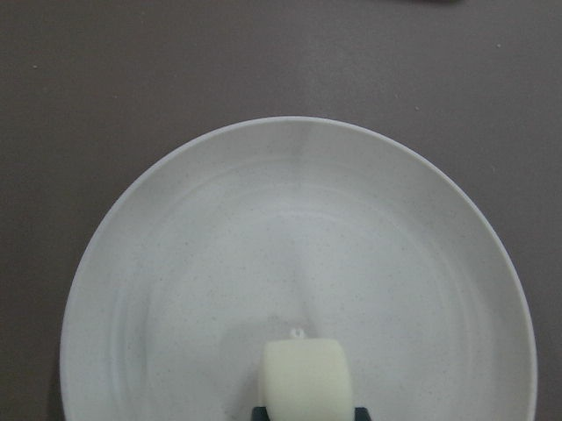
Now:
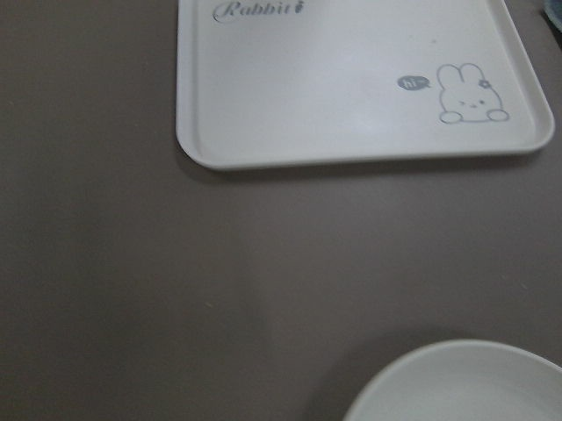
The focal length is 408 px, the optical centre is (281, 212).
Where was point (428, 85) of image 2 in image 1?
out of view
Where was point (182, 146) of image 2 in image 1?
out of view
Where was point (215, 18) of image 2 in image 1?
out of view
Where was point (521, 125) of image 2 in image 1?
out of view
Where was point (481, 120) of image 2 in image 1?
out of view
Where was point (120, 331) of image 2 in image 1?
out of view
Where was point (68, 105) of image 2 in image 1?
out of view
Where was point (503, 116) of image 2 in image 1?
out of view
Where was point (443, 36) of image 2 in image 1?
out of view
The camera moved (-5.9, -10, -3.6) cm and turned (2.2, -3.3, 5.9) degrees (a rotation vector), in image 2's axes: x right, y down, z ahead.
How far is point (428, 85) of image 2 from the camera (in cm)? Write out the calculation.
In image 1: out of view, so can't triangulate
Depth ≈ 34.7 cm
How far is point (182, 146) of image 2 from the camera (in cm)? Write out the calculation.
In image 1: out of view, so can't triangulate
Depth ≈ 31.1 cm
